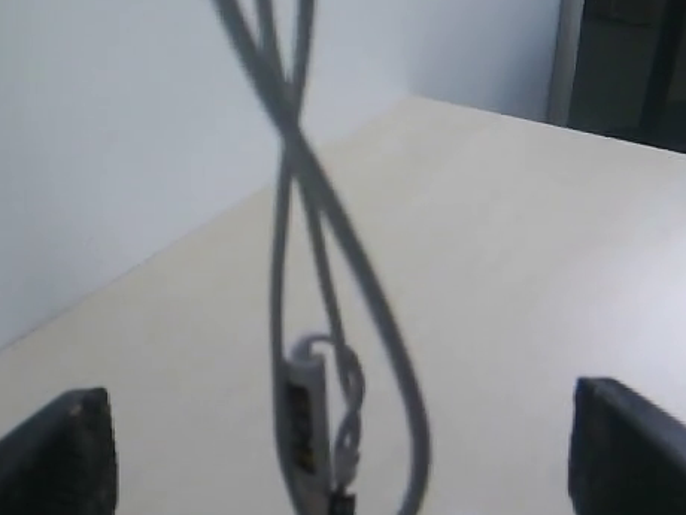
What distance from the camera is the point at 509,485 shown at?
0.499 meters

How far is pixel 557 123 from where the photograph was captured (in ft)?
5.315

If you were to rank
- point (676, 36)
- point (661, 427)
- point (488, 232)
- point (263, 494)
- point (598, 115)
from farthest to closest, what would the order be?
1. point (598, 115)
2. point (676, 36)
3. point (488, 232)
4. point (263, 494)
5. point (661, 427)

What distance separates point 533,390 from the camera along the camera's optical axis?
0.570m

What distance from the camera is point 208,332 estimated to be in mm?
650

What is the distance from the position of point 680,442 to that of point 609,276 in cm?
62.2

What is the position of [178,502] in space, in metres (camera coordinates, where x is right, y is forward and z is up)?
(-0.112, 0.504, -0.166)

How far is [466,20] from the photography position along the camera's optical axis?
1125 mm

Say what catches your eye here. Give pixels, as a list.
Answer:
- oblong fitting (304, 439)
- cable strands (290, 169)

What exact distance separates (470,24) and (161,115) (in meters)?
0.627

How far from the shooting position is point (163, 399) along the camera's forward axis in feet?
1.921

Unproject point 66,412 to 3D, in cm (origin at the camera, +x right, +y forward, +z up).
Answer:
(-3.9, 10.4, -2.2)

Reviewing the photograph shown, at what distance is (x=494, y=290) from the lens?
0.676 metres

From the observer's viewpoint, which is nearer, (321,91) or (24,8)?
(24,8)

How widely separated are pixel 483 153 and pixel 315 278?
318 mm

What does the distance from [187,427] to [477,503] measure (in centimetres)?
22.0

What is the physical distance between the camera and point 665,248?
71.4cm

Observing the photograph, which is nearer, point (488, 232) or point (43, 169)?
point (43, 169)
